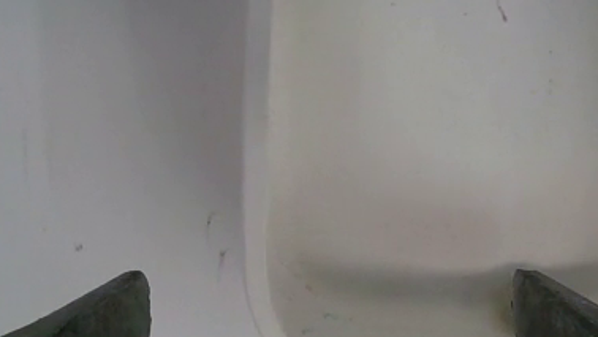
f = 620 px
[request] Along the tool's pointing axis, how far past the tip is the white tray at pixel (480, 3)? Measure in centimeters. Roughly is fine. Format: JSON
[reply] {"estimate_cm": 20}
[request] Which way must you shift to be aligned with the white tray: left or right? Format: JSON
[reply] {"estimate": "right"}
